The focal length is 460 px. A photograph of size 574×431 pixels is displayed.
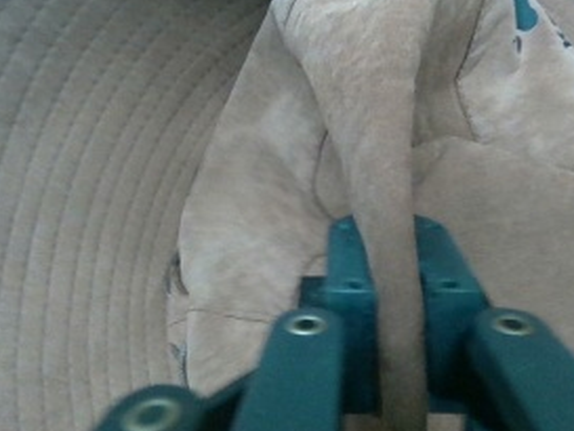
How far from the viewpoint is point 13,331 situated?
0.569ft

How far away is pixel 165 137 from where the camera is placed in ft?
0.627

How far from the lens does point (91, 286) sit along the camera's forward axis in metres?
0.181

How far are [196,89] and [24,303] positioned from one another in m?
0.103

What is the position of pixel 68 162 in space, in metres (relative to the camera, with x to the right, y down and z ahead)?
(-0.082, -0.020, 0.184)

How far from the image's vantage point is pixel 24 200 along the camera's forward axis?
0.181m

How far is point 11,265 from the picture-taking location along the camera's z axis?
0.585 ft

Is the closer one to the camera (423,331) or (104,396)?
(423,331)

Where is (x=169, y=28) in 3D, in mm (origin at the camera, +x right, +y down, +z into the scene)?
(-44, -71, 180)

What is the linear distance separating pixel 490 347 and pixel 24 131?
0.177m

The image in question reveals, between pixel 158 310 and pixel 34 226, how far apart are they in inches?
2.18

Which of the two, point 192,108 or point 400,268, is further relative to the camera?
point 192,108

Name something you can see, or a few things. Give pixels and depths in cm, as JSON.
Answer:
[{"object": "crown fabric", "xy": [385, 186], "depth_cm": 9.0}]

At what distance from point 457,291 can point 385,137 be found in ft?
0.111

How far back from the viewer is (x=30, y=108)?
0.177 meters

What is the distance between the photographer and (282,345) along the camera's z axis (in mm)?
69

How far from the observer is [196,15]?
0.180 meters

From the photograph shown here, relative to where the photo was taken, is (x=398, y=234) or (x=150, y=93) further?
(x=150, y=93)
